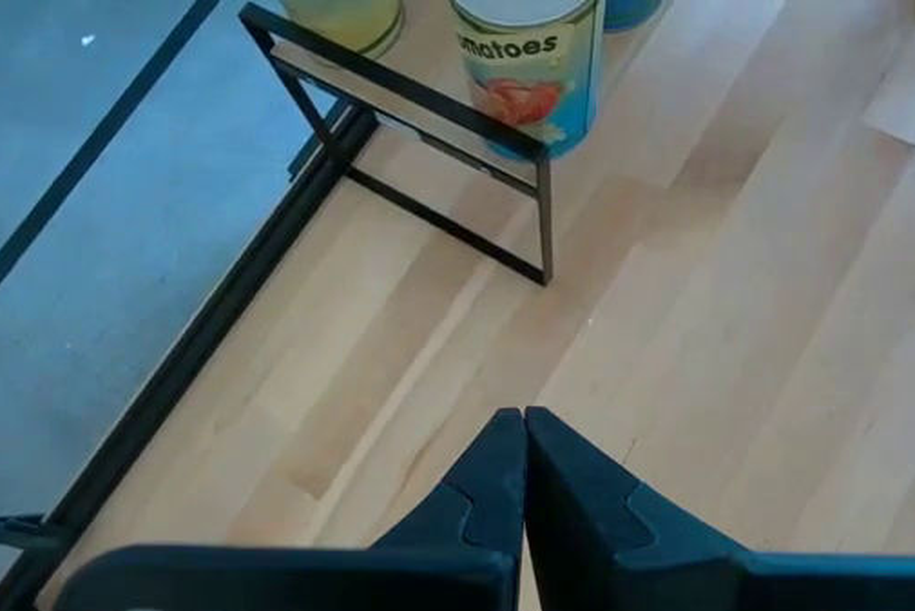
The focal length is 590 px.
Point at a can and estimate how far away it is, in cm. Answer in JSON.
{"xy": [528, 38], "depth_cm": 23.3}
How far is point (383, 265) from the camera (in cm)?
47.7
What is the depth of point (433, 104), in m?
0.298
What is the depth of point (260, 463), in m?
0.450
